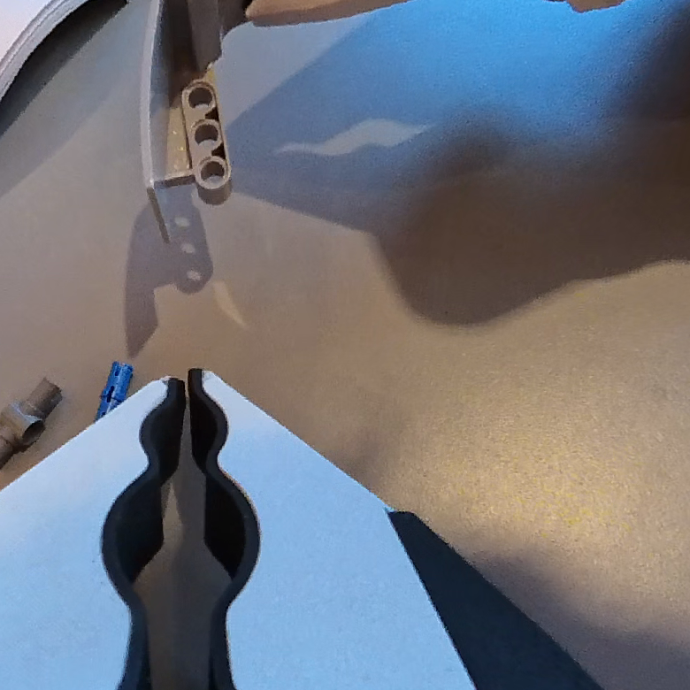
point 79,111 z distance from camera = 19.2 centimetres
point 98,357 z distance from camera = 16.1 centimetres
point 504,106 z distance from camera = 19.3 centimetres
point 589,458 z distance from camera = 15.6 centimetres
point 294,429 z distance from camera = 15.6 centimetres
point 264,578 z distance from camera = 8.2 centimetres
